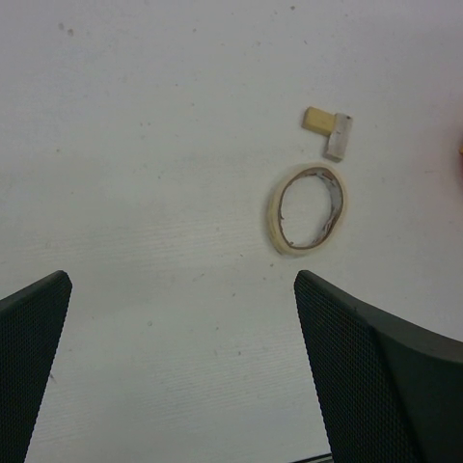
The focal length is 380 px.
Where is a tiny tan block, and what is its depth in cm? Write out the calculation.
Position in the image: (318, 121)
Edges: (305, 116), (334, 126)
Size in the image = √((334 − 305)² + (126 − 116)²) = 31 px
Actual size ≈ 3.5 cm
Depth = focal length × actual size / size in the image = 380 × 3.5 / 31 = 42.9 cm
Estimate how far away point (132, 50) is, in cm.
40.0
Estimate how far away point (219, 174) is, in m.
0.39
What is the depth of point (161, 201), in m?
0.38
